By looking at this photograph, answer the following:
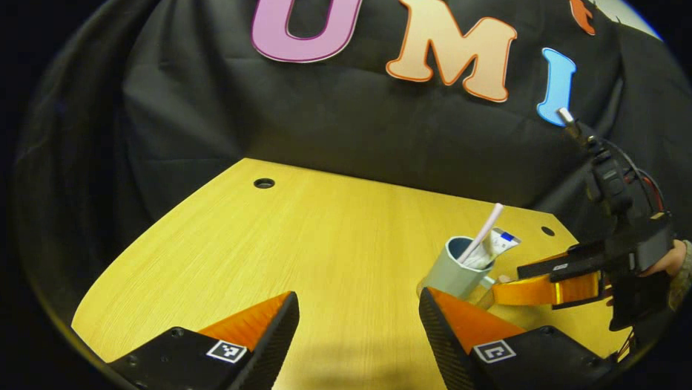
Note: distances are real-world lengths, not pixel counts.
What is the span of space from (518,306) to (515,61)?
0.71 m

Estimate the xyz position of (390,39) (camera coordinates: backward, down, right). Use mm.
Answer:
(-464, -440, 102)

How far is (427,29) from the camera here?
1.432 feet

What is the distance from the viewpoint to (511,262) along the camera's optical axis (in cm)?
40.9

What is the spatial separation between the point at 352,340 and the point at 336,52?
25.66 inches

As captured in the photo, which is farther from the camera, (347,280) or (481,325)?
(347,280)

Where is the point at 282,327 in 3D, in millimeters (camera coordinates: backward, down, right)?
(-99, 75, -33)

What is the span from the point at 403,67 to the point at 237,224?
0.55m

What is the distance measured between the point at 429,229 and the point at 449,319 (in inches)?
16.86

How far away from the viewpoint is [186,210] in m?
0.43

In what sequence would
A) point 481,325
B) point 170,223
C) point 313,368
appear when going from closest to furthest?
point 481,325 → point 313,368 → point 170,223

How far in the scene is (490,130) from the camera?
22.13 inches

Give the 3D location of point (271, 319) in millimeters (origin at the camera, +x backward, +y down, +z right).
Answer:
(-99, 69, -38)

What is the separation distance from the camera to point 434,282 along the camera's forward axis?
28.5cm

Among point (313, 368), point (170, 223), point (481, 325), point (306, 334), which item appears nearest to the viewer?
point (481, 325)

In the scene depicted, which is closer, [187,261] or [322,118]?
[187,261]

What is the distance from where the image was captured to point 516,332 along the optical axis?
0.07 meters

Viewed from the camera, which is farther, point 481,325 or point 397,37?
point 397,37

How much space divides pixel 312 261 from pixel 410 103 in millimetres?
483

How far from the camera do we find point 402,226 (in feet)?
1.65

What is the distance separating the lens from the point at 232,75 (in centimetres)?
52.1

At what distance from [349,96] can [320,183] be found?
0.887 feet

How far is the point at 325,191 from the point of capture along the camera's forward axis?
1.966 ft
